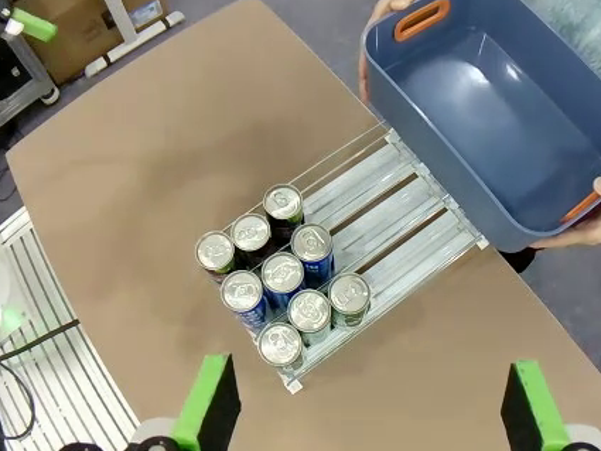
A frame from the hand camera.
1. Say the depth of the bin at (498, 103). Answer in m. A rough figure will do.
0.63 metres.
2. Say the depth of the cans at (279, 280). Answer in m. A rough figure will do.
0.61 metres.
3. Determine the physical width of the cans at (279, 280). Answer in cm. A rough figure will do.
5 centimetres.
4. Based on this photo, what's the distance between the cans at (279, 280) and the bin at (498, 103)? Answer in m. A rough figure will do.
0.35 metres.
